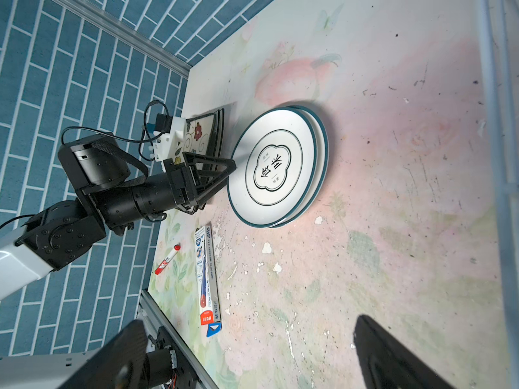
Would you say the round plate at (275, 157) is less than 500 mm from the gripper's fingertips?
Yes.

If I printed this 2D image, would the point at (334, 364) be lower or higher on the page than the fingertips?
Lower.

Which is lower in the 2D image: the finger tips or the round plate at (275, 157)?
The finger tips.

